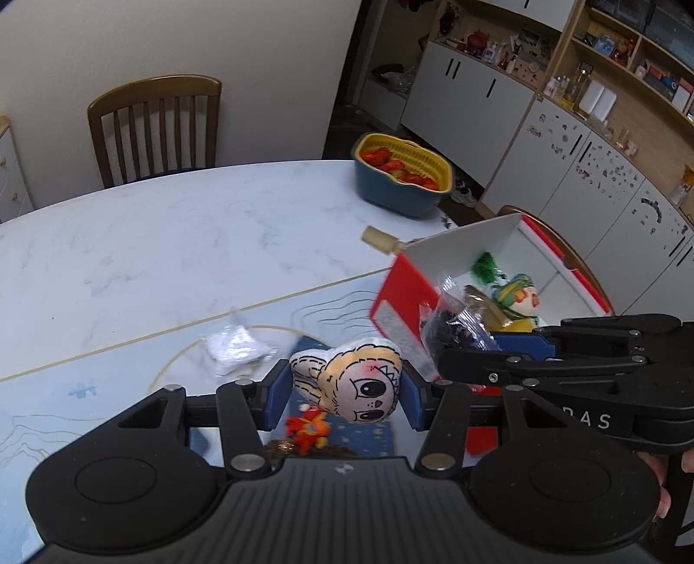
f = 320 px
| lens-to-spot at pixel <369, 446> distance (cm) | 28.8 |
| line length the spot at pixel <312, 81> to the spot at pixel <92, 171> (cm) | 91.2 |
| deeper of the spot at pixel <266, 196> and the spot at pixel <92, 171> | spot at pixel <92, 171> |
